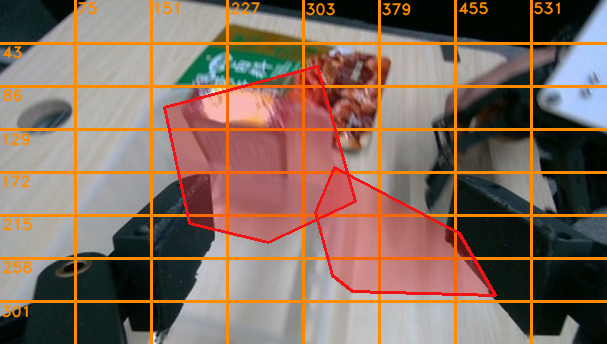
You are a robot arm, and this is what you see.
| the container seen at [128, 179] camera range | 19.9 centimeters |
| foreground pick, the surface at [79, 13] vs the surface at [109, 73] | The surface at [109, 73] |
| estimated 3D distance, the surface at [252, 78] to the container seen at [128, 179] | 20.1 centimeters |
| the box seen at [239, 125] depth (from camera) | 17.0 centimeters |
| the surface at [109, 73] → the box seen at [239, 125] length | 28.3 centimeters |
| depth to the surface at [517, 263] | 7.0 centimeters |
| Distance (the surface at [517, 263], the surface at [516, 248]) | 0.3 centimeters |
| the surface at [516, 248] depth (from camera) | 7.0 centimeters |
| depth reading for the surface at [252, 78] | 35.6 centimeters |
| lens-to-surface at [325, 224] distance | 26.9 centimeters |
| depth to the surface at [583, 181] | 21.2 centimeters |
